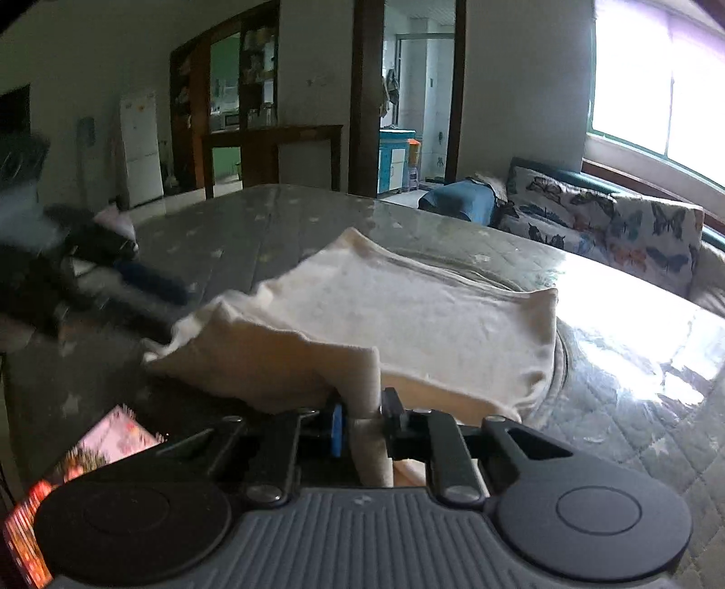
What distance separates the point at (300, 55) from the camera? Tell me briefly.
I'd say 215 cm.
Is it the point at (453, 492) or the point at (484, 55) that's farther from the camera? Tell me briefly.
That would be the point at (484, 55).
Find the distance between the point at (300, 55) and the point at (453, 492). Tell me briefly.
Approximately 307 cm.
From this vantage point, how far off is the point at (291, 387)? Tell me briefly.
16 cm or so.
